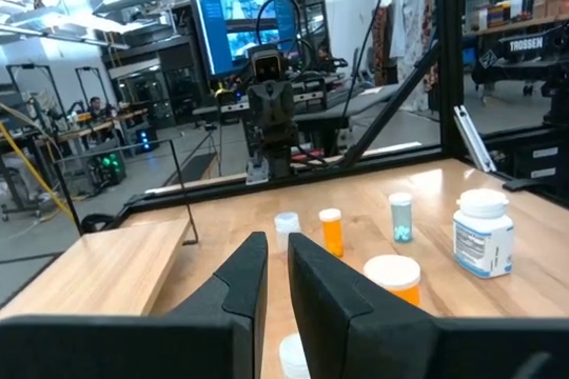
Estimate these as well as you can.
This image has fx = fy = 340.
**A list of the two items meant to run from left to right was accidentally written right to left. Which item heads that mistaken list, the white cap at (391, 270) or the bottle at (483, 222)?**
the bottle

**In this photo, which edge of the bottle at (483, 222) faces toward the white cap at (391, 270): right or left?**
left

